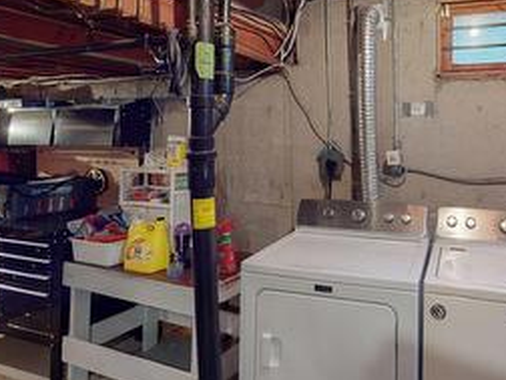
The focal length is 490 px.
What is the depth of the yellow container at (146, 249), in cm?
254.3
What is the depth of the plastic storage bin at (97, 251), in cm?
261.7
